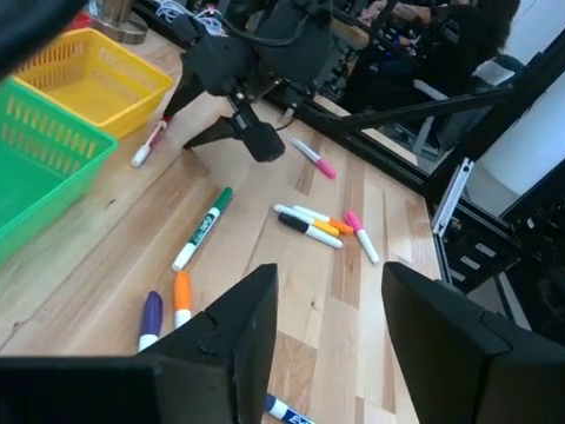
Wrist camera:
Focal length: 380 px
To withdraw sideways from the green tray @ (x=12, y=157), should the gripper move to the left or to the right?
right
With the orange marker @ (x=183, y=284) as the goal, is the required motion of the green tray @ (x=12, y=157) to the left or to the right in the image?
right
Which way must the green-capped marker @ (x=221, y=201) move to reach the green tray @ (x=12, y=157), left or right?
left
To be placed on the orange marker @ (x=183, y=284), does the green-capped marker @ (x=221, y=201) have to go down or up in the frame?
down
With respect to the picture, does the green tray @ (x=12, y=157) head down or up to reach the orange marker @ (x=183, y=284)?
down
